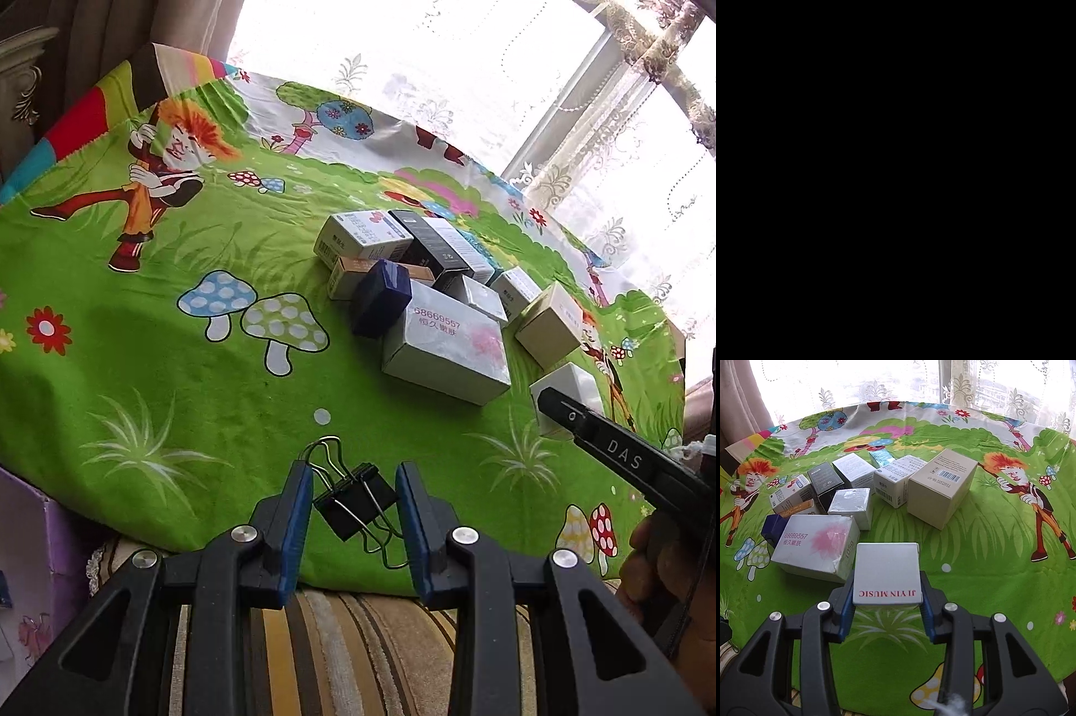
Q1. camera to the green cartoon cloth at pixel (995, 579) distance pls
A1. Close to 152 millimetres.

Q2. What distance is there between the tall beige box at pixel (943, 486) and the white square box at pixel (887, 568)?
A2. Around 104 millimetres, point to point.

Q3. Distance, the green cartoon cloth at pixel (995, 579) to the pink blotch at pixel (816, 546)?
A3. Around 185 millimetres.

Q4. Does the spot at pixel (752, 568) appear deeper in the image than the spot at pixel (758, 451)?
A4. Nope

